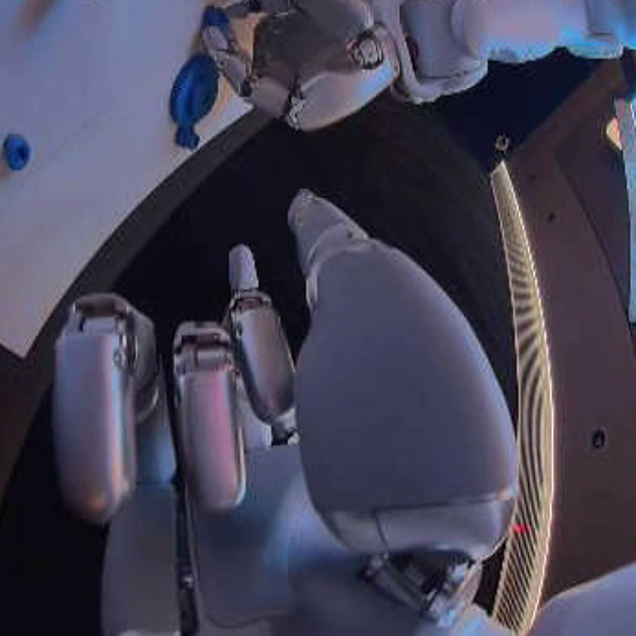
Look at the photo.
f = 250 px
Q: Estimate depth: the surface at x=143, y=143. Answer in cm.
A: 16.7 cm.
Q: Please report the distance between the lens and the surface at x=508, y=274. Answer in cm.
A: 216.4 cm.
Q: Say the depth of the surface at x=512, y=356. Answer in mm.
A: 1736 mm.
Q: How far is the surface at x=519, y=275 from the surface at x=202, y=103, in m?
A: 2.910 m.
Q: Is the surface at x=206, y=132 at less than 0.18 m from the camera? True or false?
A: False.
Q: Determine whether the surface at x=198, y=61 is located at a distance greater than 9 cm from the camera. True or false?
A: True.
